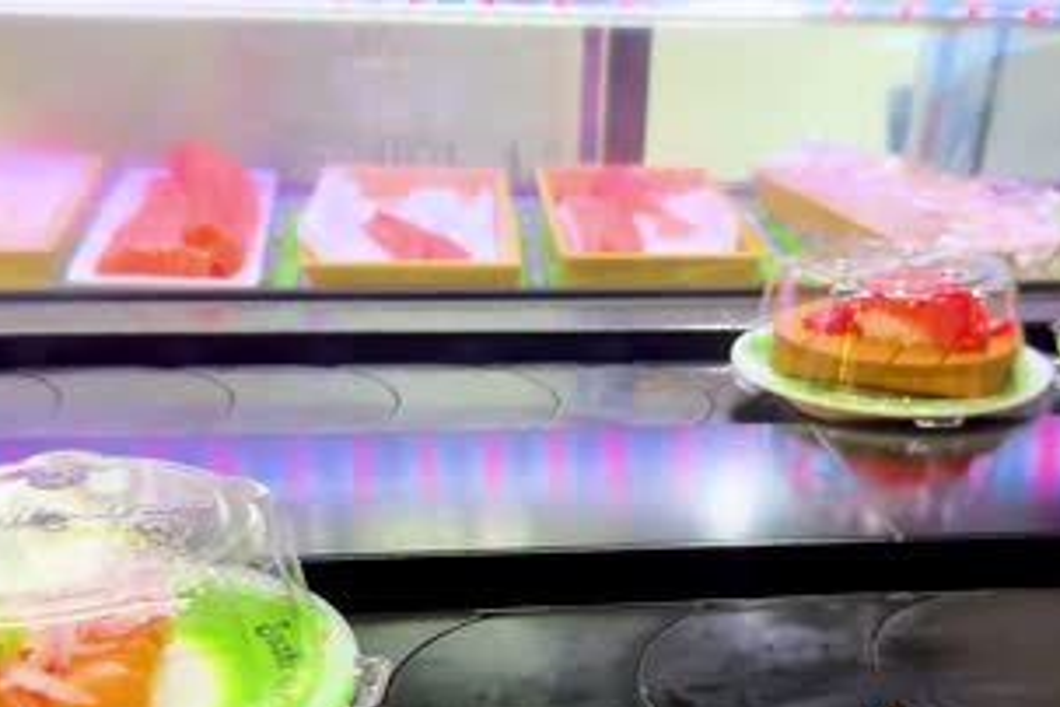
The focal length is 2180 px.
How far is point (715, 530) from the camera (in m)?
0.877
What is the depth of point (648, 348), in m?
1.067
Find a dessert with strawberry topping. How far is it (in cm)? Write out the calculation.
Position in the image: (900, 337)
Edges: (778, 337), (1019, 341)
Size in the image = √((1019 − 778)² + (341 − 337)²) = 241 px
Physical size ≈ 11.0 cm
Depth = focal length × physical size ÷ size in the image = 2180 × 11.0 ÷ 241 = 99.5 cm
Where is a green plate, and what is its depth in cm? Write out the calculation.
Position in the image: (886, 404)
Edges: (732, 365), (1040, 397)
Size in the image = √((1040 − 732)² + (397 − 365)²) = 310 px
Physical size ≈ 14.4 cm
Depth = focal length × physical size ÷ size in the image = 2180 × 14.4 ÷ 310 = 101.3 cm
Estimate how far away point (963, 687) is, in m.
0.825
